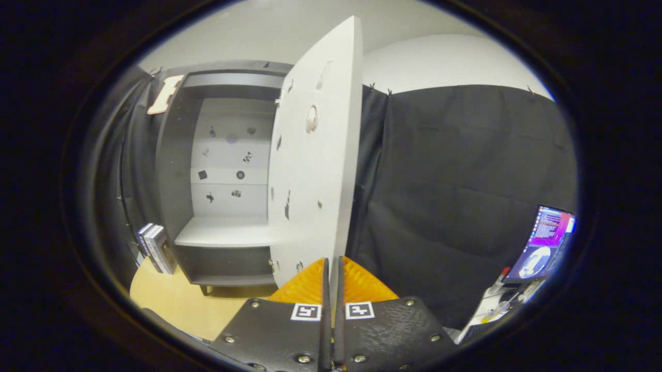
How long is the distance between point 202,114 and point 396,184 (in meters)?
1.066

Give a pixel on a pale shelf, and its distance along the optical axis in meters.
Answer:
(227, 232), 0.482 meters

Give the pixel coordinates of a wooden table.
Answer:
(176, 301)

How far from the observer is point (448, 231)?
632 millimetres

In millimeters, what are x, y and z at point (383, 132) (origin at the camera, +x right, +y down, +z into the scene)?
(313, -452, 1000)

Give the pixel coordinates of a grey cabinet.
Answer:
(173,170)

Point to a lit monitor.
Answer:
[543,242]

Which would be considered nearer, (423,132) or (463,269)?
(463,269)

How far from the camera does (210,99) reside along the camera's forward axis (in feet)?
1.549

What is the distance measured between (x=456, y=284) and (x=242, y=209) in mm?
1084

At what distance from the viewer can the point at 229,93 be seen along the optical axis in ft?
1.516

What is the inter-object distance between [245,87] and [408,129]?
2.784 feet

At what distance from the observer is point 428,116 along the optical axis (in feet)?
2.373

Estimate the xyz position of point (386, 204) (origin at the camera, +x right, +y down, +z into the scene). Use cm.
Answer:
(31.0, 8.2, 98.4)

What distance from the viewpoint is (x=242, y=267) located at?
546 millimetres

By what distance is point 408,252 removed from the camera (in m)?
0.800

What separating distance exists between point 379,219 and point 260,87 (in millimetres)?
973

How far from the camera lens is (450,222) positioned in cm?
63.2

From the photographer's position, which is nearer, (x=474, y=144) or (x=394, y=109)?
(x=474, y=144)

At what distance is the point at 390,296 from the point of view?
0.260 ft
